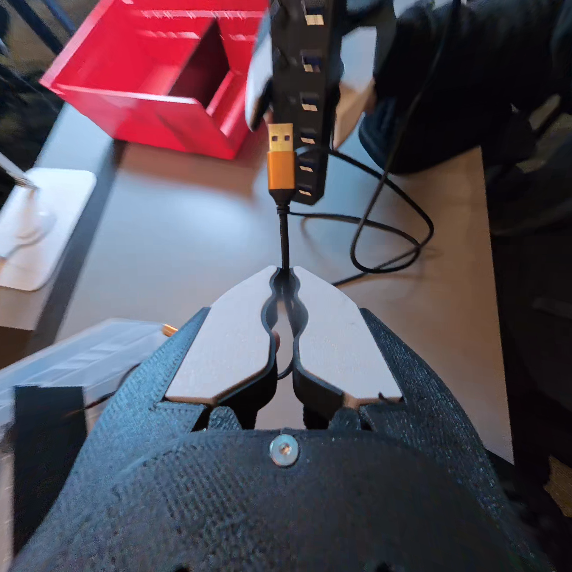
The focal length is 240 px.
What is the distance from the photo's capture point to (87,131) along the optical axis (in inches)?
18.48

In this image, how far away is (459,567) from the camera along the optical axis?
3.7cm

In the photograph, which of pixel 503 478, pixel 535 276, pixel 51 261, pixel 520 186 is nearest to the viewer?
pixel 503 478

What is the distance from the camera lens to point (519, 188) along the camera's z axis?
0.993ft

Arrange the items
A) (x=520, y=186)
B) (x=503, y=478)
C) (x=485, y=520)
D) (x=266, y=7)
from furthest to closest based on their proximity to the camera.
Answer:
1. (x=266, y=7)
2. (x=520, y=186)
3. (x=503, y=478)
4. (x=485, y=520)

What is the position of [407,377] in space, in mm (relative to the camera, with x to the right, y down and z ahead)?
(35, 27, 69)

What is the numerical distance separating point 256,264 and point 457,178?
0.936 feet

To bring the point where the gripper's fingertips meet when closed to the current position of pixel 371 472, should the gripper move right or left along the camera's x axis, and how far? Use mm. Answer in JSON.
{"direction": "right", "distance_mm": 17}

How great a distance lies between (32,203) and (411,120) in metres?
0.63

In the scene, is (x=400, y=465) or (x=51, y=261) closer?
(x=400, y=465)

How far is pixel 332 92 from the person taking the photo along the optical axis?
17.7cm

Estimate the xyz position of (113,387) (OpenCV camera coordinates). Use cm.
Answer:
(-22.2, 13.0, 30.8)

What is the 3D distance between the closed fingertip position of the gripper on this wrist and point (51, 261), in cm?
44.5

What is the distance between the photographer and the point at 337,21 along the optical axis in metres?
0.15

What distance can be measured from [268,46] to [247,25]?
283 millimetres

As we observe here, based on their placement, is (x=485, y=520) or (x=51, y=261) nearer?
(x=485, y=520)

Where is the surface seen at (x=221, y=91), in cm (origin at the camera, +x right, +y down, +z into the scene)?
(-11.5, -34.8, 42.9)

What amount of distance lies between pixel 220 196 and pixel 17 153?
2.28 meters

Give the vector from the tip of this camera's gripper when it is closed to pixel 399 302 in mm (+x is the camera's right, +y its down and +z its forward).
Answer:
(132, 29, 135)

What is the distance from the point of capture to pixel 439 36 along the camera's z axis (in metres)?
0.25

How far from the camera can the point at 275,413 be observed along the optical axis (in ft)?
0.88

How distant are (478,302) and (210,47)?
20.87 inches

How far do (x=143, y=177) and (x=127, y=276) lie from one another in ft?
0.58

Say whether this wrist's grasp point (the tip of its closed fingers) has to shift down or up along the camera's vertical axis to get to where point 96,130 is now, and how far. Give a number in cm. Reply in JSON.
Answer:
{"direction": "up", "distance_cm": 29.4}

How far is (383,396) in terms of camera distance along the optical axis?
0.212ft

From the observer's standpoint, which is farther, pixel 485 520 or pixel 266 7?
pixel 266 7

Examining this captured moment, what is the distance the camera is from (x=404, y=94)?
289 millimetres
